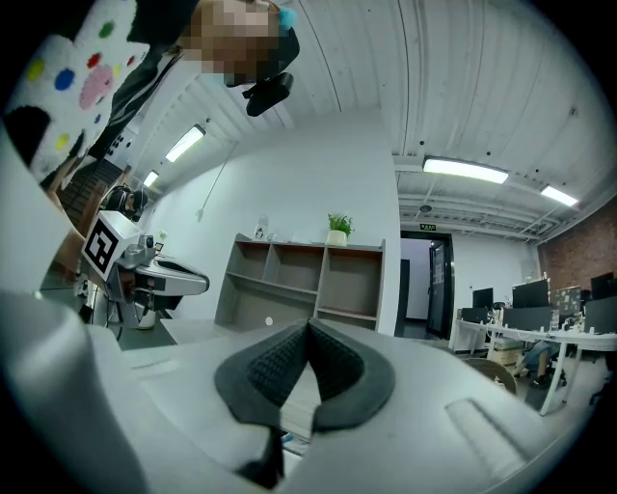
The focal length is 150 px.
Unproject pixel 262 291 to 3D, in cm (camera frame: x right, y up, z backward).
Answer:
(-27.6, -27.7, -83.8)

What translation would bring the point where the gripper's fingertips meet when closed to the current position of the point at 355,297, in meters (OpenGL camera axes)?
(0.228, -0.193, -0.549)

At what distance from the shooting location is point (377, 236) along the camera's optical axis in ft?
2.316

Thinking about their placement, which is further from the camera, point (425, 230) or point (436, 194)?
point (425, 230)

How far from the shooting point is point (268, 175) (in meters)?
1.174

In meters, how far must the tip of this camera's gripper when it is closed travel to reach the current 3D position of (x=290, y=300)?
0.706

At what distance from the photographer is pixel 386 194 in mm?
760

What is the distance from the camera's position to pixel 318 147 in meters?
1.075

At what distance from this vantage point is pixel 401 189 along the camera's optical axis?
2.014m

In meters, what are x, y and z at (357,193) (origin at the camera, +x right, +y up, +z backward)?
(0.290, 0.313, -0.823)

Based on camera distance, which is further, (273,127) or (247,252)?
(273,127)

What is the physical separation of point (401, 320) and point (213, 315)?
4.275 m

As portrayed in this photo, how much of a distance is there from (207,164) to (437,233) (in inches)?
182.15

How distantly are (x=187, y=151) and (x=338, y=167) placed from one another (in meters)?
2.811

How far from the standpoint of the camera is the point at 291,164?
111.1cm

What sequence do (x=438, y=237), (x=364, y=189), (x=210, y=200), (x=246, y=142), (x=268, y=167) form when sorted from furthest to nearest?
(x=438, y=237) → (x=246, y=142) → (x=210, y=200) → (x=268, y=167) → (x=364, y=189)

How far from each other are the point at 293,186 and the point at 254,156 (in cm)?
80.8

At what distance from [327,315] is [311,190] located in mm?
766

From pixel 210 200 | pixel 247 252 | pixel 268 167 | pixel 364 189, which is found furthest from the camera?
pixel 210 200

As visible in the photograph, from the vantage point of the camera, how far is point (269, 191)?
1094 mm

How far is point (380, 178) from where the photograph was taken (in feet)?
2.638

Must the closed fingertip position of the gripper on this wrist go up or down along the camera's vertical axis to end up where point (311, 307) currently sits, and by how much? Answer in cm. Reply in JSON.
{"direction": "down", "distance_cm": 26.1}

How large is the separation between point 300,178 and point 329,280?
0.759 m

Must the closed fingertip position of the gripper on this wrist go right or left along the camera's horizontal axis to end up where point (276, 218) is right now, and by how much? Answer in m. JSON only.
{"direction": "left", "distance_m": 0.214}

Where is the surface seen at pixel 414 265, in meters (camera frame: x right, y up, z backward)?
(2.783, -0.528, -3.361)

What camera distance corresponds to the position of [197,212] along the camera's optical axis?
4.847 feet
